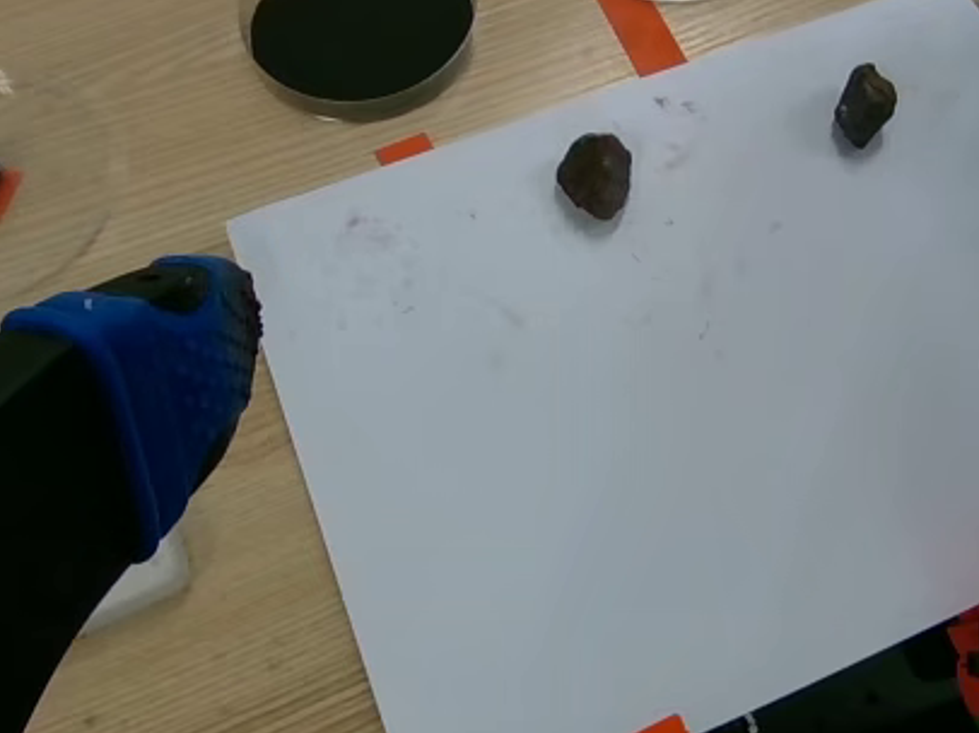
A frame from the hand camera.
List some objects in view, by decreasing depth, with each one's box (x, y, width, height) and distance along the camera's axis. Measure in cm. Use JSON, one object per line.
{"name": "dark brown rock", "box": [834, 63, 63, 86], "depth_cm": 33.0}
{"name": "dark brown rock", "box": [557, 133, 75, 89], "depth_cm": 32.0}

